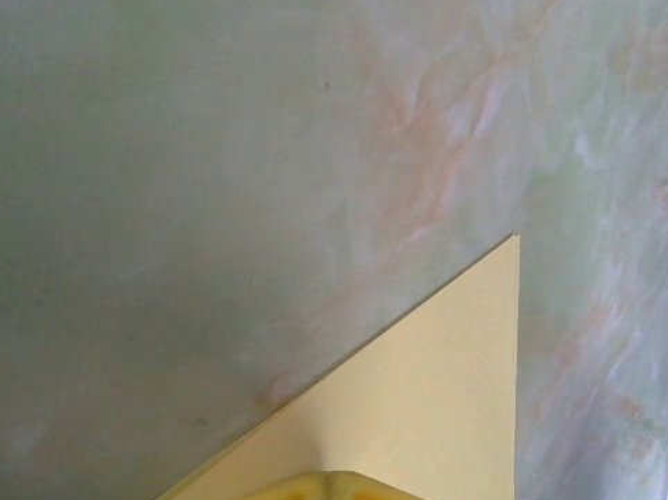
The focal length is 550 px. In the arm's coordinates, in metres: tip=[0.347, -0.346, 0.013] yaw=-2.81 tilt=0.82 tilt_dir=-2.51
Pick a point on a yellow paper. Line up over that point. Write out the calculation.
Yellow paper: pixel (415, 413)
Where the gripper would land: (327, 466)
Error right in the image ≈ 0.024 m
Error up in the image ≈ 0.001 m
Image right, in the arm's axes = (cos(yaw), sin(yaw)) = (cos(-2.81), sin(-2.81)) = (-0.946, -0.326)
Image up, in the arm's axes = (-sin(yaw), cos(yaw)) = (0.326, -0.946)
Move = error right × image right + error up × image up = 0.024 × (-0.946, -0.326) + 0.001 × (0.326, -0.946) = (-0.022, -0.009) m
New position = tip + move = (0.347, -0.346) + (-0.022, -0.009) = (0.325, -0.355) m
Length of the move = √((-0.022)² + (-0.009)²) = 0.024 m
Lined up before moving (within 0.02 m)? 0.024 ≥ 0.02, so no
